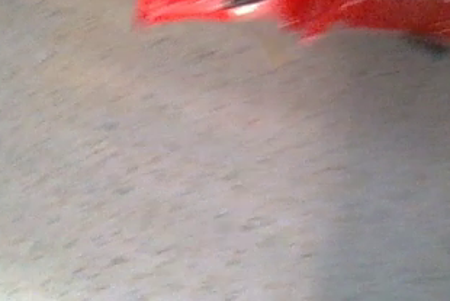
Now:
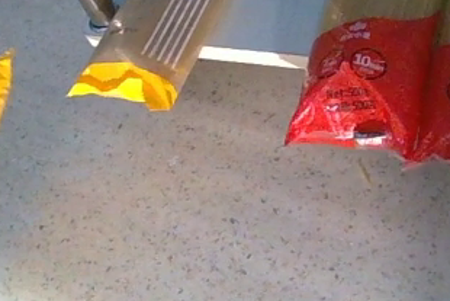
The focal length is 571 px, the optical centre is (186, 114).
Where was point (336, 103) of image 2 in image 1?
out of view
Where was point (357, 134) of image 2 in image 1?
[232, 1]
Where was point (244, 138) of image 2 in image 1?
[123, 18]
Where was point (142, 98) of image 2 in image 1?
out of view
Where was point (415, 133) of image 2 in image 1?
out of view
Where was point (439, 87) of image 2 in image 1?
out of view
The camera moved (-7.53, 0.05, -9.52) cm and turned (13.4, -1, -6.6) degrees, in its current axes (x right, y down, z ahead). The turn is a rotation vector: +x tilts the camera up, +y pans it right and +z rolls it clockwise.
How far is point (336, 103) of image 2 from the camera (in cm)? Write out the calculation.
Match in image 1: out of view, so can't triangulate
Depth by eye ~ 32.8 cm
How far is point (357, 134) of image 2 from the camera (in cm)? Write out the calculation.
Match in image 1: (232, 1)
Lens distortion: small
Without the rotation = (232, 1) rotated by (-13.4, 1, 6.6) degrees = (246, 142)
Disparity in x = 246 - 357 = -111 px
Pixels from centre = 246 - 186 = 60 px
Depth = (focal length * move right - pixels from centre * move ahead) / disparity = (571 * (-7.53) - 60 * (-9.52)) / (-111) = (-4299.63 - (-571.2)) / (-111) = -3728.43 / (-111) = 33.6 cm
